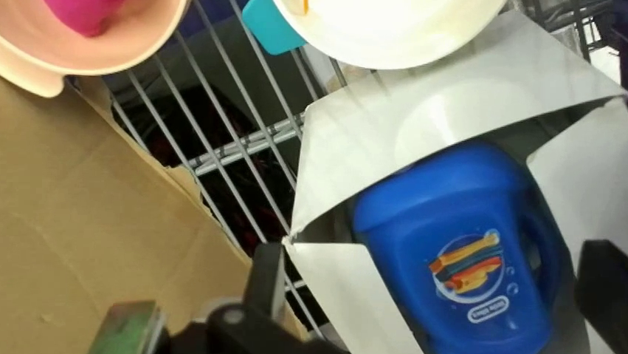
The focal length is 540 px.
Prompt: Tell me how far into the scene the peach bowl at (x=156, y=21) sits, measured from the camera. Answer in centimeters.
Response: Somewhere near 29.8 cm.

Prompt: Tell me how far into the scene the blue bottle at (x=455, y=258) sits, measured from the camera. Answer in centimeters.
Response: Somewhere near 21.2 cm.

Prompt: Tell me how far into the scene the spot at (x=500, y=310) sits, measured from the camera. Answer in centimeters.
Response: Somewhere near 21.5 cm.

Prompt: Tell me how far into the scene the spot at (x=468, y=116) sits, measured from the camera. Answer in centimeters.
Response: Somewhere near 22.8 cm.

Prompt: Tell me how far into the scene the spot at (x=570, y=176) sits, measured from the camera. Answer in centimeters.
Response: Somewhere near 20.3 cm.

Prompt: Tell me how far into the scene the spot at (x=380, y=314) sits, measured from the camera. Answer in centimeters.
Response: Somewhere near 23.1 cm.

